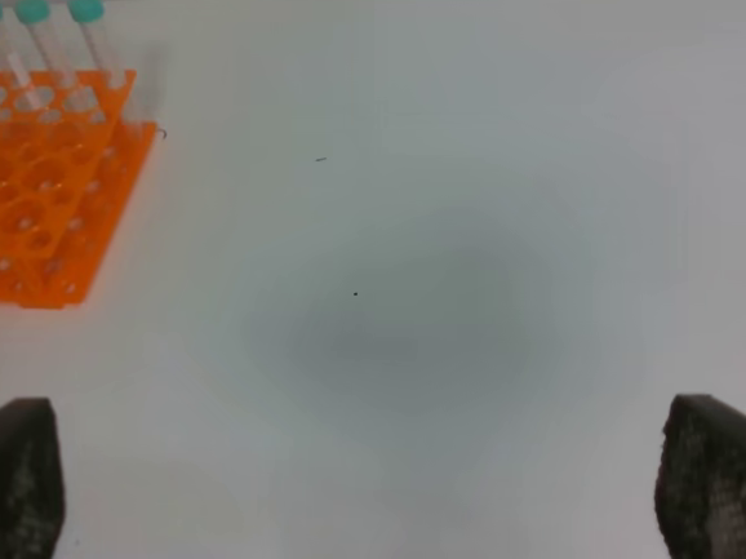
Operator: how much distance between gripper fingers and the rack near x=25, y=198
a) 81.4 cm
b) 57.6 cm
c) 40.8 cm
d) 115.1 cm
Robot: c
